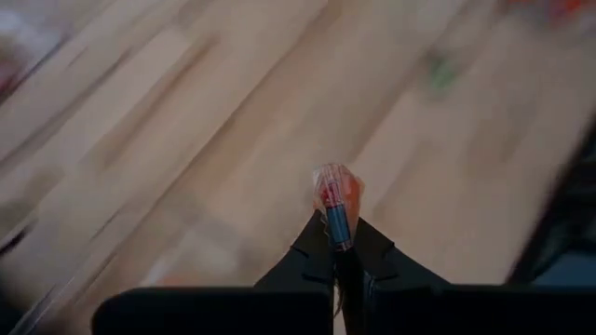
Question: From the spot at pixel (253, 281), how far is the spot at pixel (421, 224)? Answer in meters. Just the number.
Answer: 0.181

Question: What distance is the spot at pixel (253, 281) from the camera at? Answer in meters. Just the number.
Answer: 0.294

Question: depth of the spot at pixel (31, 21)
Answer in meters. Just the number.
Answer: 0.344

